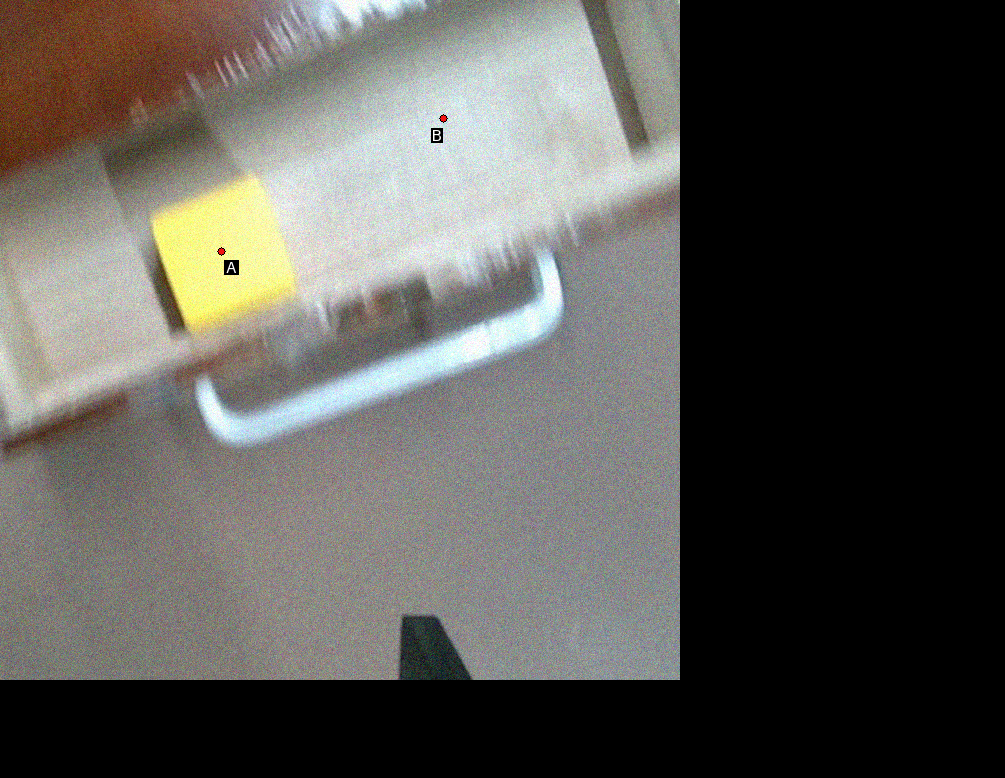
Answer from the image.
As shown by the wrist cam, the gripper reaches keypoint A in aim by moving up.
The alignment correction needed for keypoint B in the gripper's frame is 0.108 m to the right and 0.153 m up.
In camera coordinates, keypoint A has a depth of 0.304 m.
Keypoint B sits 0.342 m from the camera.
